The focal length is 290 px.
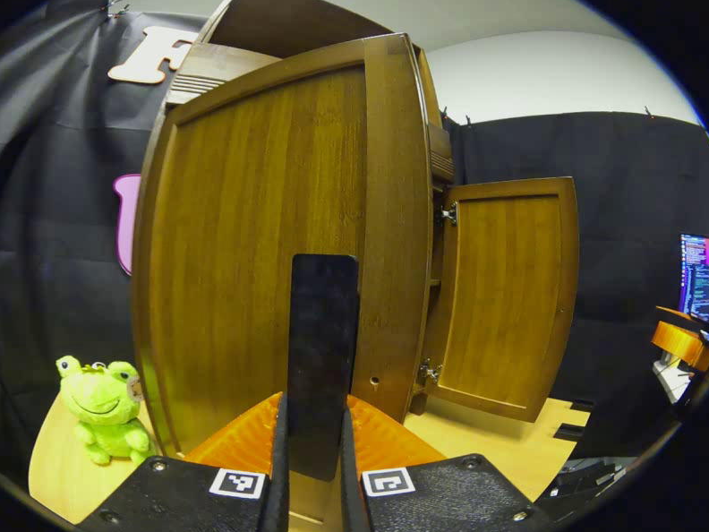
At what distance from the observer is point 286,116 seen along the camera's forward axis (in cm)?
15.9

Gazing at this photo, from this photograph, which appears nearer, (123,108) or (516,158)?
(123,108)

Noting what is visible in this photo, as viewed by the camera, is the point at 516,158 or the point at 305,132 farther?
the point at 516,158

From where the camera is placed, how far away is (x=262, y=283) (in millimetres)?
159

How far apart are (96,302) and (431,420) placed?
0.772 m

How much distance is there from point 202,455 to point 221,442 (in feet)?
0.037

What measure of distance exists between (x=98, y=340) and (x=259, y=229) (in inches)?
25.73

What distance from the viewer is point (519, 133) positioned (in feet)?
3.187

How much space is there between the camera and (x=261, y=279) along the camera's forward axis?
15.9 cm

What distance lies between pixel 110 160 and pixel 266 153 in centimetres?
61.8

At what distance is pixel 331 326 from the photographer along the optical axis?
0.112 metres

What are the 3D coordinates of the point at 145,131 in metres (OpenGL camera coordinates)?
(-0.503, 0.391, -0.496)

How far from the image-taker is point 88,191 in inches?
16.48

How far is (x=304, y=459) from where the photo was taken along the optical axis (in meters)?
0.108

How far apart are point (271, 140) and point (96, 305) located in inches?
25.21

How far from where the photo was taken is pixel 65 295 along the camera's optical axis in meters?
0.391

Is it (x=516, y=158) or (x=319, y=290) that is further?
(x=516, y=158)

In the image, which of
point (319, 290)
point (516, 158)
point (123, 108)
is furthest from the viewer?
point (516, 158)

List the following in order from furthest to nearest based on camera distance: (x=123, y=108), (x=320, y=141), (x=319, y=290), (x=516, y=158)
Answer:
(x=516, y=158) > (x=123, y=108) > (x=320, y=141) > (x=319, y=290)

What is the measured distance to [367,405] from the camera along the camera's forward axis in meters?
0.119

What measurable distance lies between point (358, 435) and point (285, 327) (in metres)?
0.081

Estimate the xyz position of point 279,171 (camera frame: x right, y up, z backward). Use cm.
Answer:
(-4.3, 6.5, -15.8)

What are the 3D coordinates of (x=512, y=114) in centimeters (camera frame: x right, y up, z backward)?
(74.1, 75.4, -96.9)
